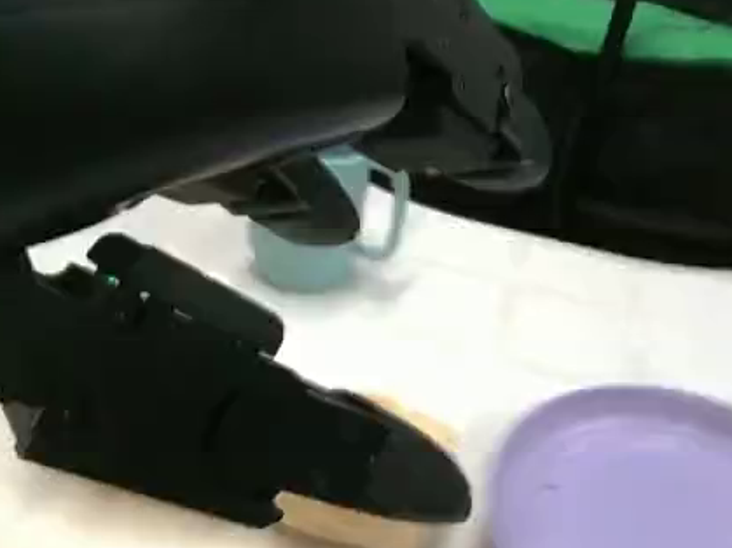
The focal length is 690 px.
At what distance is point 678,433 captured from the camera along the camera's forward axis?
1.171 ft

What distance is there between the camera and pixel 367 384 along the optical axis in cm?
39.2

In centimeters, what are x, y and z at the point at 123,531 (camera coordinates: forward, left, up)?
(29.7, 10.3, -11.0)

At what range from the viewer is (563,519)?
0.31 meters

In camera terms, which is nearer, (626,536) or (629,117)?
(626,536)

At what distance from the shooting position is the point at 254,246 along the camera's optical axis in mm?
470

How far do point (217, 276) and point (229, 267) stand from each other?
1.3cm

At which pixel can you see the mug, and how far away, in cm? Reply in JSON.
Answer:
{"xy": [304, 267], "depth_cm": 45.9}

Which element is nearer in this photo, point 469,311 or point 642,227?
point 469,311

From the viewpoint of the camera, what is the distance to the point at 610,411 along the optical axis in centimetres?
36.2

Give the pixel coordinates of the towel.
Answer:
(371,526)

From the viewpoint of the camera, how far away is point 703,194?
2.704ft

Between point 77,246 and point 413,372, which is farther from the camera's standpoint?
point 77,246

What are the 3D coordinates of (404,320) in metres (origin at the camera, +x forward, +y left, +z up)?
(0.450, -0.026, -0.030)

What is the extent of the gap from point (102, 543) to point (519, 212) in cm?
74.9

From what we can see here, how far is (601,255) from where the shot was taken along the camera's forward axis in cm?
55.0

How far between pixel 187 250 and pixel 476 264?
0.21m

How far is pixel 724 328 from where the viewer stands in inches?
18.48

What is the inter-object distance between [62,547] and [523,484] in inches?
7.98
